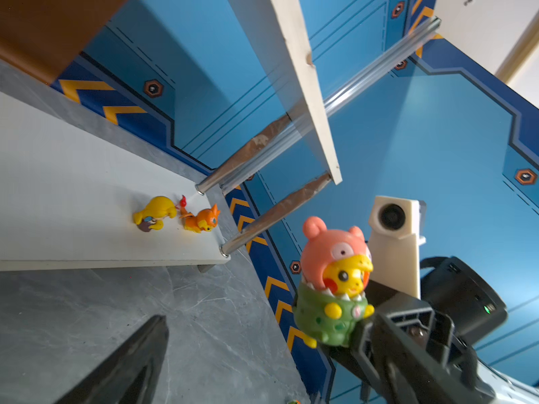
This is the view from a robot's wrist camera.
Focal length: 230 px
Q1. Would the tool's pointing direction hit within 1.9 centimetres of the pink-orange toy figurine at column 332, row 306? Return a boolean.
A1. false

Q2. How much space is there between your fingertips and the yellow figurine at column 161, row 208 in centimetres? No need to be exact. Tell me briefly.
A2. Approximately 27 centimetres.

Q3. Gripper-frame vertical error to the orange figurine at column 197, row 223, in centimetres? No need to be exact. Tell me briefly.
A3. Move the gripper 13 centimetres down.

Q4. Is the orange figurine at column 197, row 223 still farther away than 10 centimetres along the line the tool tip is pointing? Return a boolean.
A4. true

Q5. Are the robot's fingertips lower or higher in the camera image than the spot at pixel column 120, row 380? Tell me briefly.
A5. In the camera image, the robot's fingertips appear higher than the spot at pixel column 120, row 380.

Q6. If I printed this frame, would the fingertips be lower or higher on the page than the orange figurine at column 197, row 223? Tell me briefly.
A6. The fingertips are lower in the frame.

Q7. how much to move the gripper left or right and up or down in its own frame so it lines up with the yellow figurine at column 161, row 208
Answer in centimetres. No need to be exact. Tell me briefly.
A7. The gripper should go 15 centimetres left and 6 centimetres down.

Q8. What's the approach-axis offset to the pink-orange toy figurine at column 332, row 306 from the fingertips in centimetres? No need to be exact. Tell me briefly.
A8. Estimated 2 centimetres.

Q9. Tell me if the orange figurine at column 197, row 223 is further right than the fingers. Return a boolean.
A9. false

